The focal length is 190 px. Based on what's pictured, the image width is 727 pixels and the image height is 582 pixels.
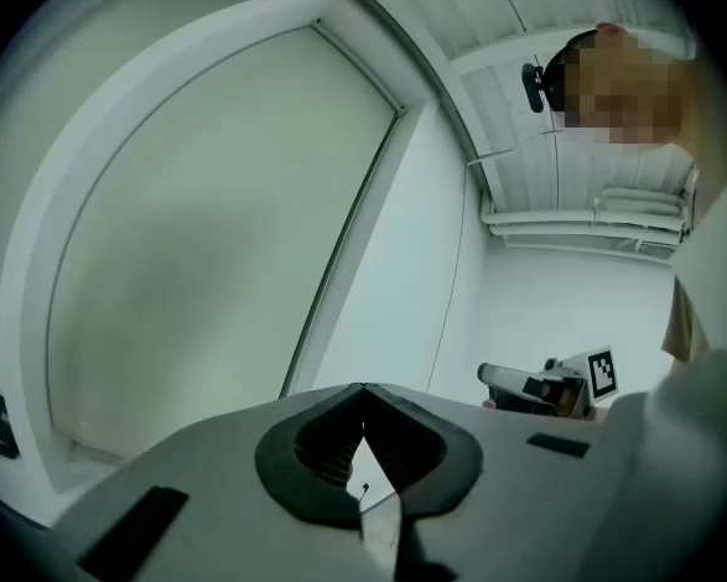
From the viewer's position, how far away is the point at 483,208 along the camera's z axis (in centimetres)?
147.9

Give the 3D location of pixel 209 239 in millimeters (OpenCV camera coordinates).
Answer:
(-401, -137, 404)

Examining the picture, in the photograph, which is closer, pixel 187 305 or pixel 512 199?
pixel 187 305

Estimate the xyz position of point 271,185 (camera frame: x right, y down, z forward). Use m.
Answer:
(-0.281, -0.328, 0.504)

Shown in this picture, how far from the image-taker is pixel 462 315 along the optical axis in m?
1.295

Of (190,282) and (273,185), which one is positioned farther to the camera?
(273,185)

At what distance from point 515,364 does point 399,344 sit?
1262mm

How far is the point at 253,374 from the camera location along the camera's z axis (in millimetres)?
502

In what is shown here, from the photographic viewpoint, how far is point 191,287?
1.247 ft

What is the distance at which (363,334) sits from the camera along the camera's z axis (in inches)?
24.59

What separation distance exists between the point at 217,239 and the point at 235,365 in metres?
0.361

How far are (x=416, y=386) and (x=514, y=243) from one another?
167.9 cm

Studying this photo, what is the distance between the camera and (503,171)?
1268 millimetres

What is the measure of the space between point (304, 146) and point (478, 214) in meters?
1.538

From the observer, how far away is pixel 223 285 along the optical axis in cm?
43.8

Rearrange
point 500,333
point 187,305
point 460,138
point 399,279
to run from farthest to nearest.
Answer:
point 500,333, point 460,138, point 399,279, point 187,305

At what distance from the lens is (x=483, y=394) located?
1.292 metres

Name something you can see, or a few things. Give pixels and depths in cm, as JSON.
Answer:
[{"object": "nearby blind", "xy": [200, 249], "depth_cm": 38.9}]
